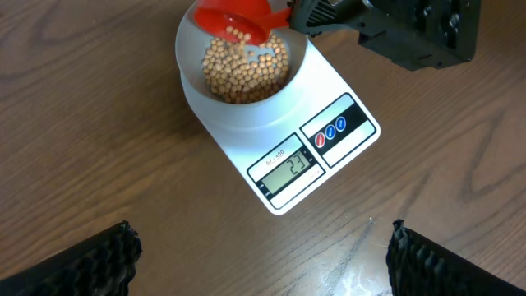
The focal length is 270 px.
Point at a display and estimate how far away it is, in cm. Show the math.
Location: (289, 169)
Edge pixels: (267, 187), (305, 157)
Apparent size = √((305 - 267)² + (187 - 157)²) = 48 px
Actual size ≈ 5.2 cm
Depth = focal length · actual size / apparent size = 270 · 5.2 / 48 = 29.2 cm
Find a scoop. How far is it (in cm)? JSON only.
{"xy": [245, 15], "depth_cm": 19.7}
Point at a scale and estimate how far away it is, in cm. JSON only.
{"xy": [289, 136], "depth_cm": 28.7}
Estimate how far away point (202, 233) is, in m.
0.297
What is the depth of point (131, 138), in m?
0.316
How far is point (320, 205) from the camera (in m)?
0.296
